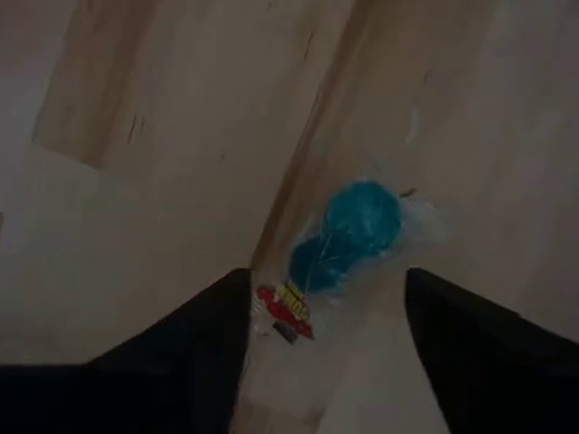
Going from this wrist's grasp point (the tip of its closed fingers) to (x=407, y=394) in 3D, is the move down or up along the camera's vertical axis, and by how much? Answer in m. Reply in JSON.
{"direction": "down", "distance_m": 0.049}

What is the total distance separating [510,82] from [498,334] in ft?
0.361

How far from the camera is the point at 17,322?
0.153 m

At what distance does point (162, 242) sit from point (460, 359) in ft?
0.364

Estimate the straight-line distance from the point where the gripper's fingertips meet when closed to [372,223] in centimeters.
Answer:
3.4

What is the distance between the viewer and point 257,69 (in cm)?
14.3

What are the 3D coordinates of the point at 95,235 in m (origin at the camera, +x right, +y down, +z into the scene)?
(-0.074, 0.007, 0.149)

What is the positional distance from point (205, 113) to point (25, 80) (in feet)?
0.226

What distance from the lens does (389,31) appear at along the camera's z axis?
5.53 inches

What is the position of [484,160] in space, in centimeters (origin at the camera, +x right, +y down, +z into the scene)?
(7.2, -2.1, 14.2)

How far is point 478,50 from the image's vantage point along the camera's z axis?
0.140 m

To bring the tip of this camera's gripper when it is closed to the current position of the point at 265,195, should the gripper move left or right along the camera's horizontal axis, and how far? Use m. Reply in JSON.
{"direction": "left", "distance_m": 0.021}

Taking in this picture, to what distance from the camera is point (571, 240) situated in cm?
14.3

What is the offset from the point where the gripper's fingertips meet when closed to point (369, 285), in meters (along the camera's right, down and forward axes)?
(0.018, 0.006, 0.038)

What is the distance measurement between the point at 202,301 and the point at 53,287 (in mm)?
102

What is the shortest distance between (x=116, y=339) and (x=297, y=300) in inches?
2.84

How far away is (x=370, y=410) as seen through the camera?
15.0cm

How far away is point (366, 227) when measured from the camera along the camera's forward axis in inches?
5.26

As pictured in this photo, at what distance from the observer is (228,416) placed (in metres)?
0.086

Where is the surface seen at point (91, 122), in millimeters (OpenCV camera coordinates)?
(-74, -35, 147)

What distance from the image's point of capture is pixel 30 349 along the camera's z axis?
153 mm

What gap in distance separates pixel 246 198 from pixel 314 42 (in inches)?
2.43
